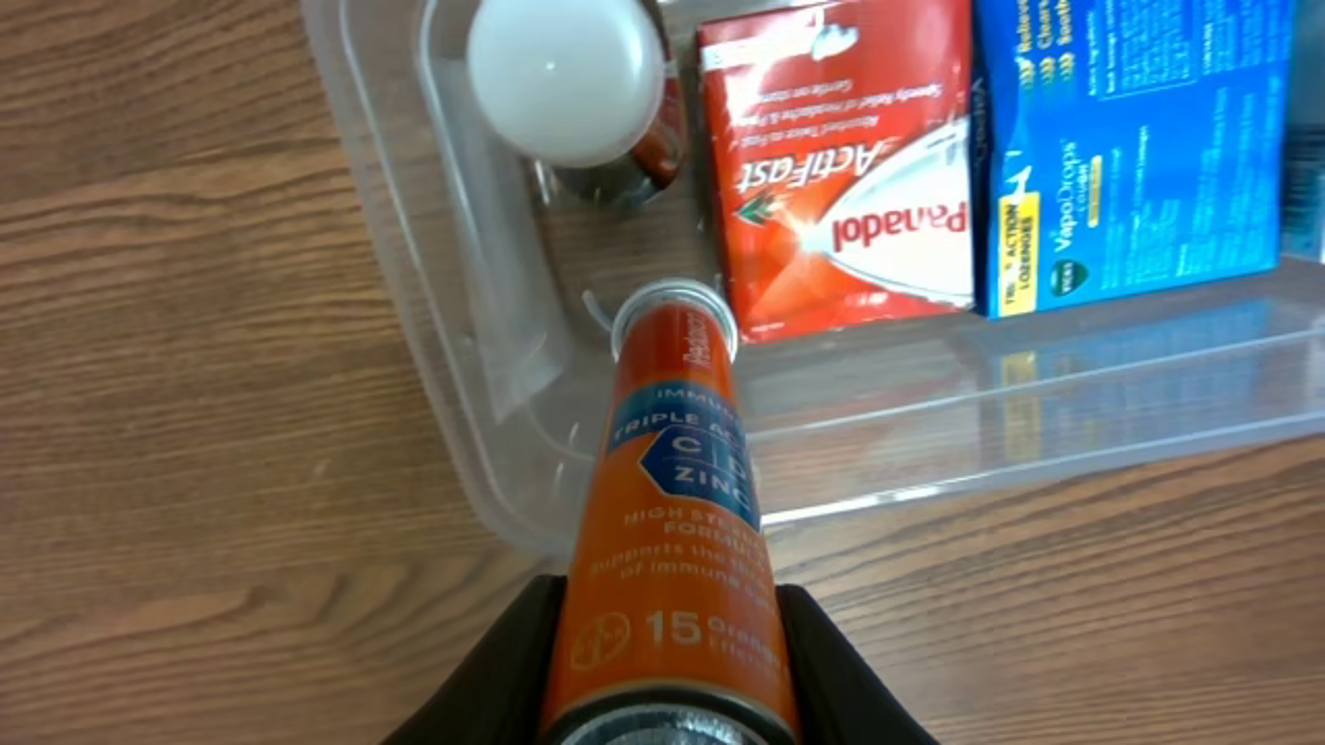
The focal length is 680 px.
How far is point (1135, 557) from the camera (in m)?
0.266
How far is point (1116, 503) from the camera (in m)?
0.258
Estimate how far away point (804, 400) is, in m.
0.242
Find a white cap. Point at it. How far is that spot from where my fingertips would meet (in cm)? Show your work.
Where the fingertips would meet: pixel (659, 613), depth ≈ 9.5 cm
White cap: pixel (568, 65), depth ≈ 9.9 cm
Forward = object depth − fingertip depth = 9.9 − 9.5 = 0.4 cm
Right of the fingertips ≈ -1.4 cm
Down from the fingertips ≈ -8.0 cm
Total distance = √(forward² + right² + down²) = √(0.4² + (-1.4)² + (-8.0)²) = 8.1 cm
